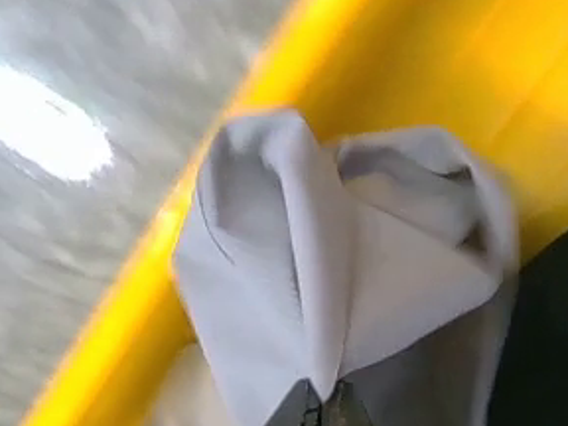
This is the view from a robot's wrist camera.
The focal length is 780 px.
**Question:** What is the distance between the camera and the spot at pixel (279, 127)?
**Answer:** 16.3 cm

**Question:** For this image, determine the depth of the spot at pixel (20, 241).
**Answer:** 29.4 cm

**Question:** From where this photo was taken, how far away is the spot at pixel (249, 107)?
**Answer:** 21.0 cm

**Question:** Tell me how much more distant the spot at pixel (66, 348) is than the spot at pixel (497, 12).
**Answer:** 4.7 cm

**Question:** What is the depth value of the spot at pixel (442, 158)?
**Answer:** 19.9 cm

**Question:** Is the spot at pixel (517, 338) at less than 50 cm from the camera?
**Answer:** yes

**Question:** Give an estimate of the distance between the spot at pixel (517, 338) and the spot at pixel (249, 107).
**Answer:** 11.3 cm

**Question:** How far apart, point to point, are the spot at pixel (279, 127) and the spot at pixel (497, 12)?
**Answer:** 12.6 cm

